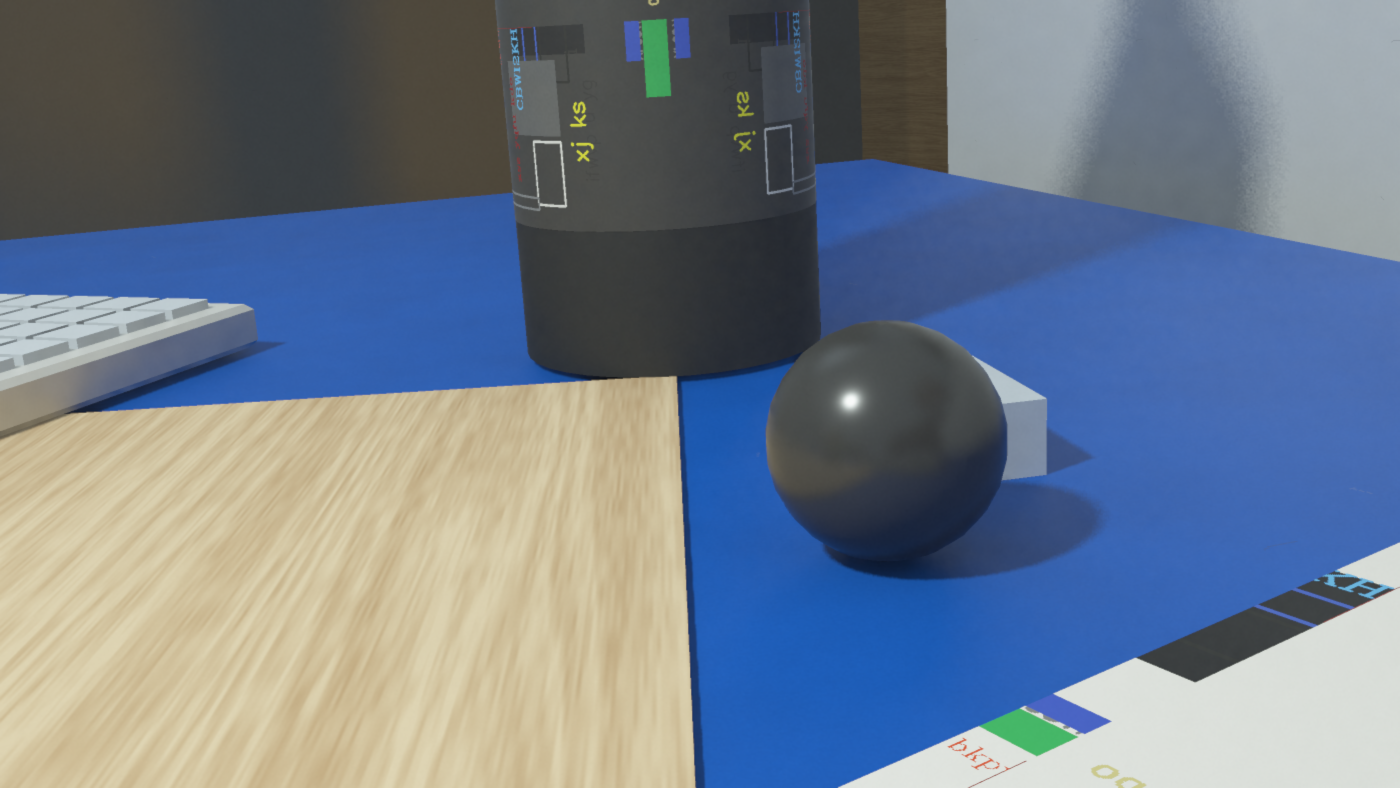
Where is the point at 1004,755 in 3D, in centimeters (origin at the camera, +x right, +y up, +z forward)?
(2.7, -3.3, 12.8)

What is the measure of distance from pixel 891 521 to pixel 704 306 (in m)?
0.15

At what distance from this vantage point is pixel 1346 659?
14.2 cm

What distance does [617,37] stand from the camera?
36.3 centimetres

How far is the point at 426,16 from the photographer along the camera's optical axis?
127.25 inches

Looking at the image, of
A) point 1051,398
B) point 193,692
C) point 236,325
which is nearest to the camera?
point 193,692

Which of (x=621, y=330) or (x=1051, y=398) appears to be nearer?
(x=1051, y=398)

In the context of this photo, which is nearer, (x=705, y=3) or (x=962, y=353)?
(x=962, y=353)

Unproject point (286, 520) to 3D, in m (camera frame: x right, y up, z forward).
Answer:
(-0.084, -0.026, 0.290)

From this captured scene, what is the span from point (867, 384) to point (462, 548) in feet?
0.28

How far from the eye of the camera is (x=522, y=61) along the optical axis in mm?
381

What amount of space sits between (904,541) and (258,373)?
0.828ft

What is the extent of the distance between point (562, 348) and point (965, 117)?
56.6cm

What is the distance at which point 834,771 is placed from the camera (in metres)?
0.19

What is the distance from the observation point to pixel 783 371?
39.3 centimetres

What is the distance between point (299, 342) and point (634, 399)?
0.15 m

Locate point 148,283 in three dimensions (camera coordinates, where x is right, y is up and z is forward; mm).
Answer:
(-232, 46, 599)

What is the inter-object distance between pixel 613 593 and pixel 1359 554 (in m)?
0.13

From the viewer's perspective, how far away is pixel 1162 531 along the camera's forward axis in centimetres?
26.2

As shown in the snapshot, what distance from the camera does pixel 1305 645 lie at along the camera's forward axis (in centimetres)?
14.6

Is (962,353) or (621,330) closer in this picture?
(962,353)

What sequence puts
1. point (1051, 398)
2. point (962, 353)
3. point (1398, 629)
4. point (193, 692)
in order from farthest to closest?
point (1051, 398), point (962, 353), point (193, 692), point (1398, 629)

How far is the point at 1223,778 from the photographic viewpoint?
0.12 meters
